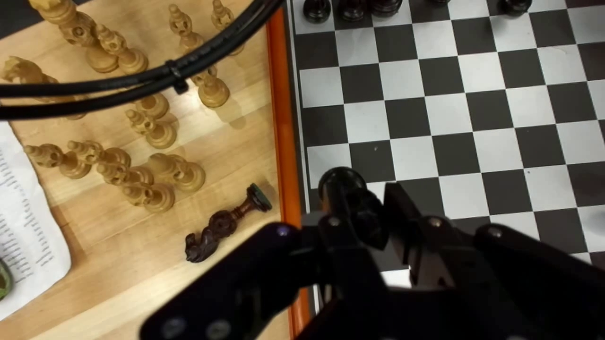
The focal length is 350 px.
Prompt: Could you check if the chessboard @ <454, 113> is closer to the camera than 0.73 meters?
Response: Yes.

Prompt: Measure the chessboard @ <454, 113> to the surface at <285, 208>, straight line.
Response: They're about 0.185 meters apart.

Prompt: Which is nearer to the camera, would you say: the surface at <285, 208> or the surface at <255, 251>?
Response: The surface at <255, 251> sits closer.

Prompt: How much distance separates the camera from the surface at <211, 245>?
Response: Depth: 0.317 meters.

